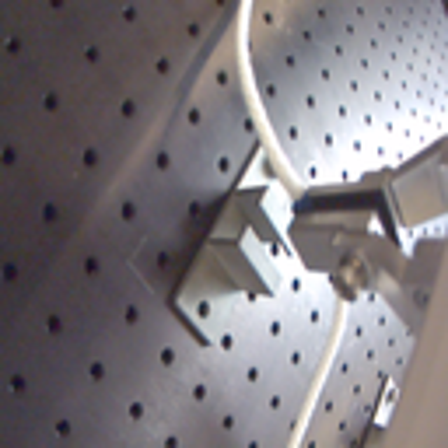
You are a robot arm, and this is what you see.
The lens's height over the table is 152 mm.
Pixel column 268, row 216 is 28 mm above the table.
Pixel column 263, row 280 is 28 mm above the table.
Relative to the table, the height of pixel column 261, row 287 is 23 mm.
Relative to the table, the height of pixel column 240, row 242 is 28 mm.
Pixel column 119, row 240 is 0 mm above the table.
